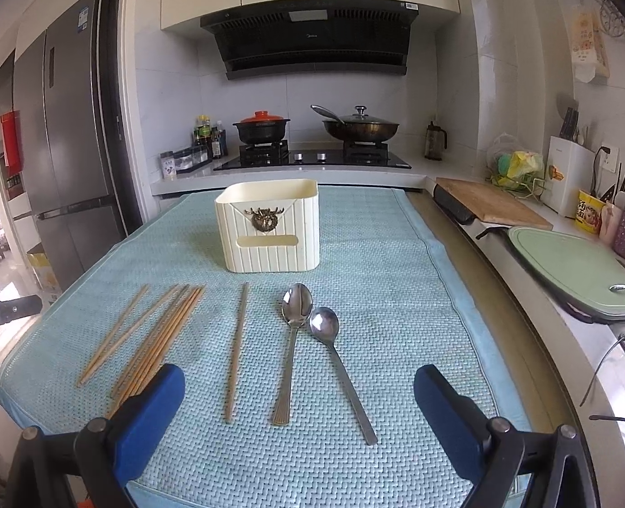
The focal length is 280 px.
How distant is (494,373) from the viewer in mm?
254

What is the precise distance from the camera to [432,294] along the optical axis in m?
0.396

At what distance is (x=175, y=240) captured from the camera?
59.5cm

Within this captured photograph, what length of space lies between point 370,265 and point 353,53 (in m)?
1.133

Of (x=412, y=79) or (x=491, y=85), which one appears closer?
(x=491, y=85)

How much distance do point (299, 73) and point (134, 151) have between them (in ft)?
2.919

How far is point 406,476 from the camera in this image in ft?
0.549

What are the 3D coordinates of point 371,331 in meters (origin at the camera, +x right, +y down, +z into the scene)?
(0.074, 0.095, 0.332)

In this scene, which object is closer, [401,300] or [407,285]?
[401,300]

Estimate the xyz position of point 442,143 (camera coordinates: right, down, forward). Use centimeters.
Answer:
(62.6, -54.5, 116.4)

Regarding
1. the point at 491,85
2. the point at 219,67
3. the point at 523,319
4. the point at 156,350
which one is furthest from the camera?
the point at 219,67

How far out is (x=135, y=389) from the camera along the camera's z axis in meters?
0.241

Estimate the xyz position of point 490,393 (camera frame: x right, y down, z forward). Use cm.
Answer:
(19.9, 14.5, 23.1)

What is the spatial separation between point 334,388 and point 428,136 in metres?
1.318

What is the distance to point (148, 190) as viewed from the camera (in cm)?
94.7

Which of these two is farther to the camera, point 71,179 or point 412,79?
point 412,79

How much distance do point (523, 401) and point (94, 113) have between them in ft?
4.692

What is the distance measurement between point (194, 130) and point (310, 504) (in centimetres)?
150.9

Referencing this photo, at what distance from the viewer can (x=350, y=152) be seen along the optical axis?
3.526 feet

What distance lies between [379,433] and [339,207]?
1.983 ft

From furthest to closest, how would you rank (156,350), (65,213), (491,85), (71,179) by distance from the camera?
(65,213), (71,179), (491,85), (156,350)

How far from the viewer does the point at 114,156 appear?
833 millimetres

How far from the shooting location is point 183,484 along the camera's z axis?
0.157 m
